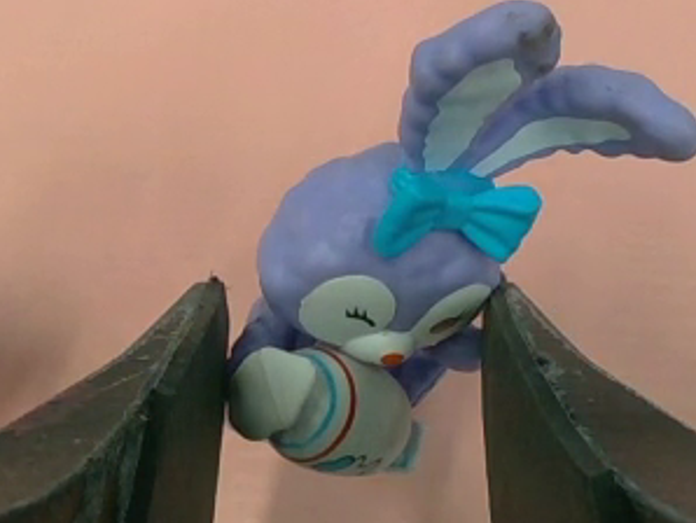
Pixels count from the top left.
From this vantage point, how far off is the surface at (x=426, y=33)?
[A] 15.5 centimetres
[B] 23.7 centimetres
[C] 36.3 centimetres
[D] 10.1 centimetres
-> B
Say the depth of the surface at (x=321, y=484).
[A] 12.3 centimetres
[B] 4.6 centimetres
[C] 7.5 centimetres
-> C
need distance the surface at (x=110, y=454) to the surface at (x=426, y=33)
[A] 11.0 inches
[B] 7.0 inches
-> B
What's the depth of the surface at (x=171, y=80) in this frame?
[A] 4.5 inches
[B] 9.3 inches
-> B
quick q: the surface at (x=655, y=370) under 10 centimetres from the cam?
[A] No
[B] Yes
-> A
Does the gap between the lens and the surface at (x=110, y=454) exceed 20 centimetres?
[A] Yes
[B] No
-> B
